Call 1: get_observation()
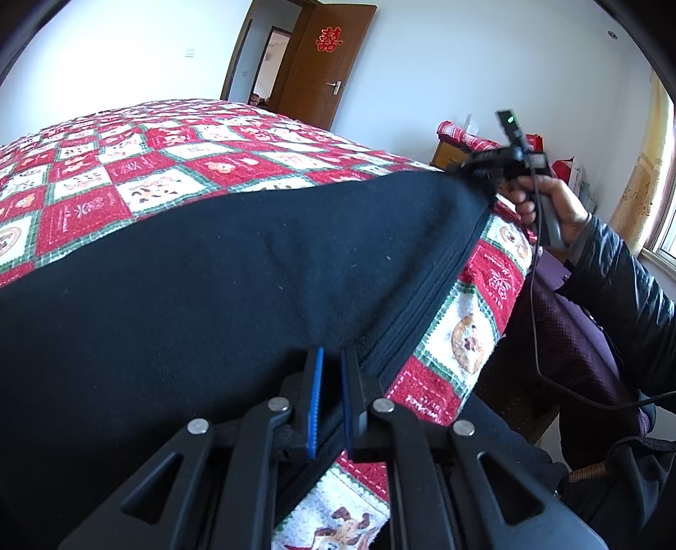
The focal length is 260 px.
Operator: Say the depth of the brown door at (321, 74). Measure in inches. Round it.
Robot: 83 inches.
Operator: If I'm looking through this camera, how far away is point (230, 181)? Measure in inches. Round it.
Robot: 9 inches.
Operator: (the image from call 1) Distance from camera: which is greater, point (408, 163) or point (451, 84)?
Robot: Point (451, 84).
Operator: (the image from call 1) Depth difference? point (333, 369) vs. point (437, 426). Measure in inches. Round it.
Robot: 2 inches.
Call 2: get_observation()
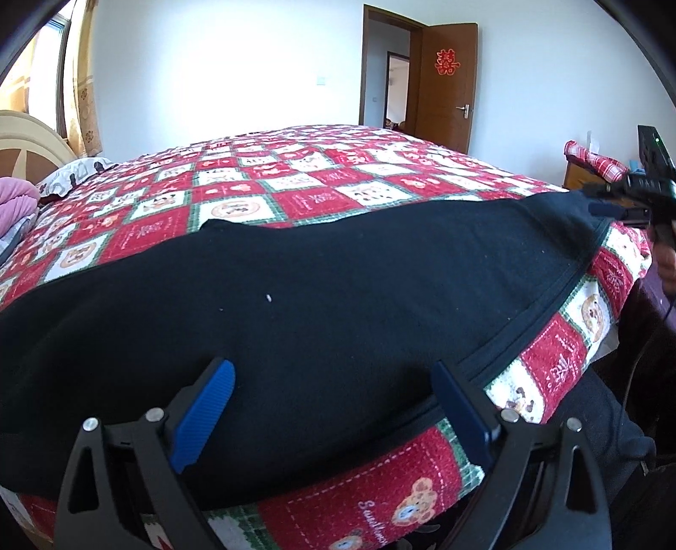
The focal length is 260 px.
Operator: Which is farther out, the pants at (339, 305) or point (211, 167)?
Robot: Point (211, 167).
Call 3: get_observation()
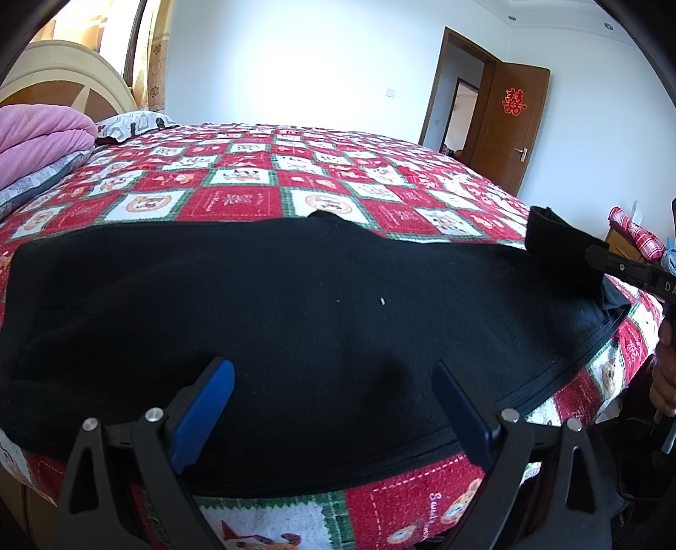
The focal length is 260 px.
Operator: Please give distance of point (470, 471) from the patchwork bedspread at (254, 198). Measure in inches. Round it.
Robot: 11 inches.
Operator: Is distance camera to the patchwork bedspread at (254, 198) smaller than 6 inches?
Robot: Nope.
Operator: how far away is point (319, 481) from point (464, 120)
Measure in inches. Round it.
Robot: 202 inches.
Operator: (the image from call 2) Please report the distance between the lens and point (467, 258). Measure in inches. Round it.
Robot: 8 inches.
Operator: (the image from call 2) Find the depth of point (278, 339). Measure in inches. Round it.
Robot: 5 inches.
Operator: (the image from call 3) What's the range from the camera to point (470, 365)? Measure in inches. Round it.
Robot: 5 inches.
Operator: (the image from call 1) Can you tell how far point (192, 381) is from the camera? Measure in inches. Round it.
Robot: 3 inches.
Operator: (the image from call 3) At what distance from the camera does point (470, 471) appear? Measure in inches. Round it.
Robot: 4 inches.
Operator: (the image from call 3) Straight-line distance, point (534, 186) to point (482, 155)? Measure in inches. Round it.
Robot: 31 inches.
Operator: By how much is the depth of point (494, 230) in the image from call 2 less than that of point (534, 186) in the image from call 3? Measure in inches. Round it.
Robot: 67 inches.
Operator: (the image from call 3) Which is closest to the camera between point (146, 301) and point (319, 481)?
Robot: Point (319, 481).
